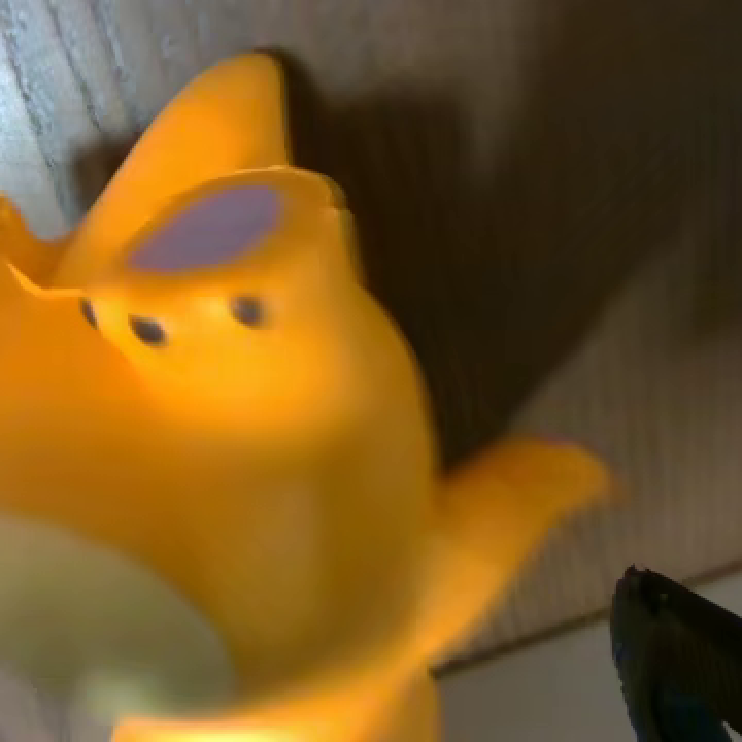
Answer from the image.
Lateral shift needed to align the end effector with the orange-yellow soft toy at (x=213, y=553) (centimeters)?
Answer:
Left 0.6 cm.
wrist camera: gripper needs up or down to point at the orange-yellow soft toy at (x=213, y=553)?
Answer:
Up.
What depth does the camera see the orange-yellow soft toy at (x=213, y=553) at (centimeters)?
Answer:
6.5 cm.
